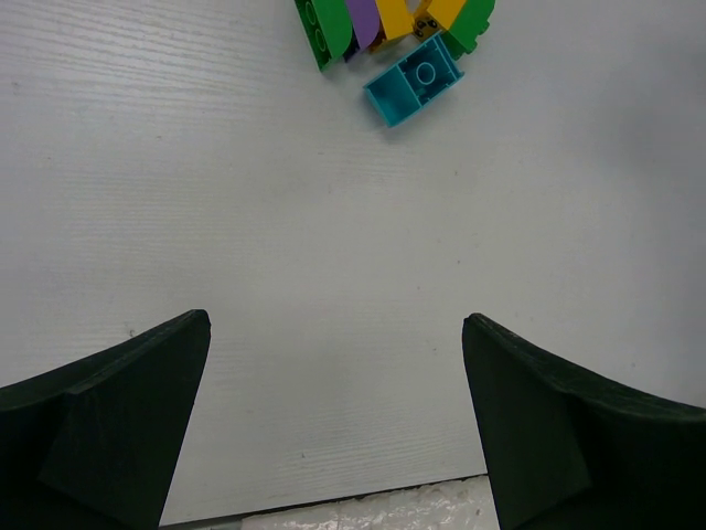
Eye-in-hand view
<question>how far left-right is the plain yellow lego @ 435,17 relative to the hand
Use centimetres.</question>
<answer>5.9 cm to the right</answer>
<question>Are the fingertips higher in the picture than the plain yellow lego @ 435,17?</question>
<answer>no</answer>
